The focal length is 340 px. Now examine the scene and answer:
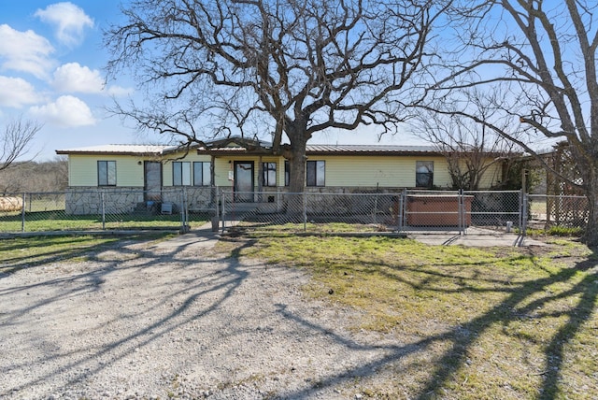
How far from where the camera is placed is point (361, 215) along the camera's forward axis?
51.2 feet

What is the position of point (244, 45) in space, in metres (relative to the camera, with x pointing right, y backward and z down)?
(-1.46, -8.96, -4.13)

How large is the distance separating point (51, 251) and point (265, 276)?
527 centimetres

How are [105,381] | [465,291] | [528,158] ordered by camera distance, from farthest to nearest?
1. [528,158]
2. [465,291]
3. [105,381]

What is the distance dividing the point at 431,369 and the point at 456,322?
1121 millimetres

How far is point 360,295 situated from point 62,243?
25.7ft

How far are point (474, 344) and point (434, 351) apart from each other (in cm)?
45

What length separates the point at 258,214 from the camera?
1563 cm

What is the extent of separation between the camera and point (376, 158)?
17.4m

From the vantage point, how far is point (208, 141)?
13938mm

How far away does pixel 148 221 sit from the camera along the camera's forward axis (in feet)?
43.8

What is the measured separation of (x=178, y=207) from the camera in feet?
57.0

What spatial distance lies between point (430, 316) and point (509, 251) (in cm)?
498

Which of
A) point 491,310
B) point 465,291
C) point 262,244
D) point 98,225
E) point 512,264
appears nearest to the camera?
point 491,310

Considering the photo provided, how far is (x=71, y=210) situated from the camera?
17422mm

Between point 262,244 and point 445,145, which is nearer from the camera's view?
point 262,244

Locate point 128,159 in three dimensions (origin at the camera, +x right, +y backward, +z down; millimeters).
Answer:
(-9172, -18031, -2186)

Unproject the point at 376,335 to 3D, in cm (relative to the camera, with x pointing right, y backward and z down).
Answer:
(75, -328, 133)

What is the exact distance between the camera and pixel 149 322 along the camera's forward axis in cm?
361

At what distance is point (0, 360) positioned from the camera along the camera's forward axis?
2814 mm

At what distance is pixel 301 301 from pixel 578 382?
2.73 m

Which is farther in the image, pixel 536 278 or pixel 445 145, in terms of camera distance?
pixel 445 145

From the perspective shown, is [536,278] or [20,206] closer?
[536,278]
